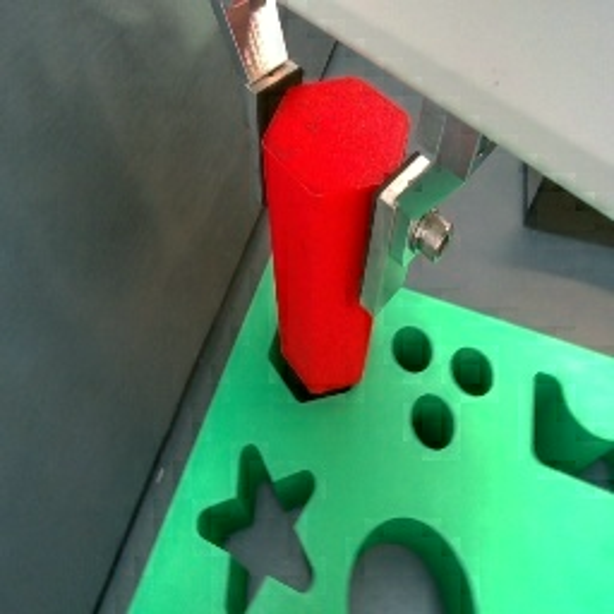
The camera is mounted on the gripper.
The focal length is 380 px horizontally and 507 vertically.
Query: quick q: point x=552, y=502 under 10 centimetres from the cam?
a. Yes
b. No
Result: b. No
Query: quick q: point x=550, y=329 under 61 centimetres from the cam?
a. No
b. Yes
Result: b. Yes
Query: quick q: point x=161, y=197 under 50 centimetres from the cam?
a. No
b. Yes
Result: b. Yes
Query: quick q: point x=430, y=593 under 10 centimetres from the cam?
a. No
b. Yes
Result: a. No
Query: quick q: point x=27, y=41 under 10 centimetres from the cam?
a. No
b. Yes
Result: a. No
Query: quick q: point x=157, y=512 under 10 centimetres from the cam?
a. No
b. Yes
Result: a. No
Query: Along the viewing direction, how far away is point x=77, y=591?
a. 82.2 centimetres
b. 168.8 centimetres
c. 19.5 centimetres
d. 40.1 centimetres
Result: c. 19.5 centimetres
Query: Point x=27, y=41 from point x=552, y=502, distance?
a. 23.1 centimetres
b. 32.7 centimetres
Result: b. 32.7 centimetres
